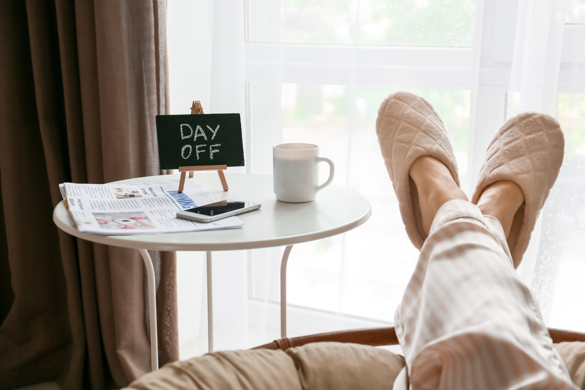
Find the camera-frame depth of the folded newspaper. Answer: 1.06 metres
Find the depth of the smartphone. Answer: 1.04 metres
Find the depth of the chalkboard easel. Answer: 1.14 metres
